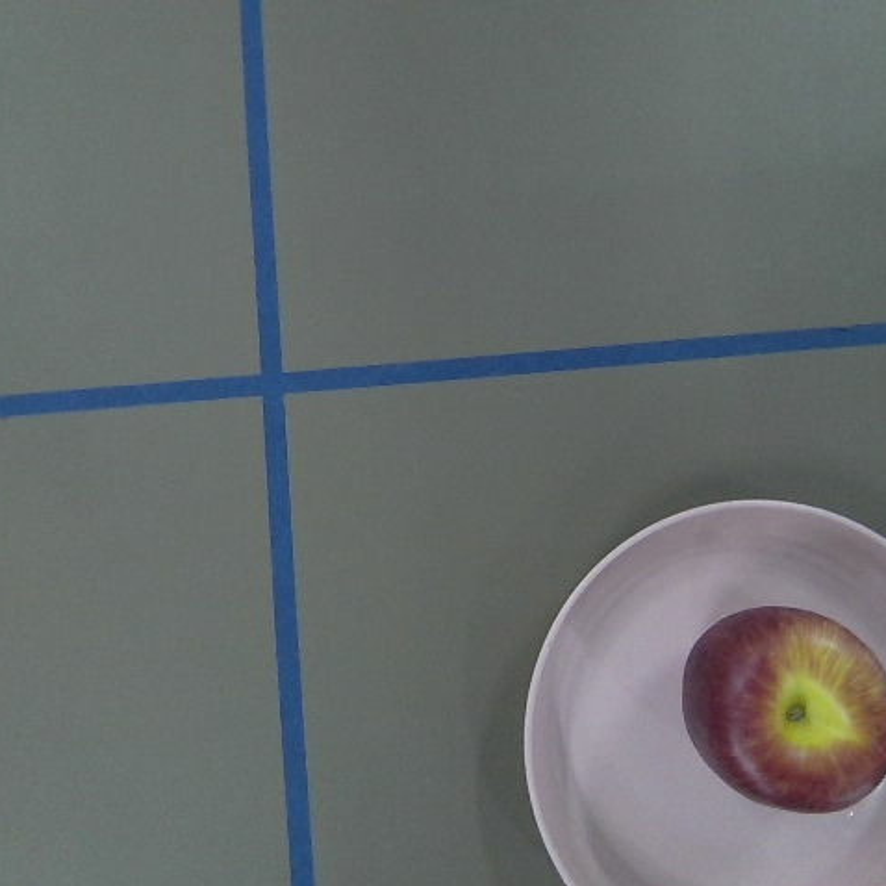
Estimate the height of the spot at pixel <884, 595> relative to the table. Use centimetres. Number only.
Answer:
1.5
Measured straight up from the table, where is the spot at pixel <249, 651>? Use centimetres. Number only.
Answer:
0.0
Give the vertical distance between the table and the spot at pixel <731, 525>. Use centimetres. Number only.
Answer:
1.8
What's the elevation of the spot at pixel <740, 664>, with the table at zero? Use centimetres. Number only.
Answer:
6.7
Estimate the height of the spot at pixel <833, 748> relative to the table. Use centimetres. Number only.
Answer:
7.6
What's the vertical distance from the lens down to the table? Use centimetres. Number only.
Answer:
39.6
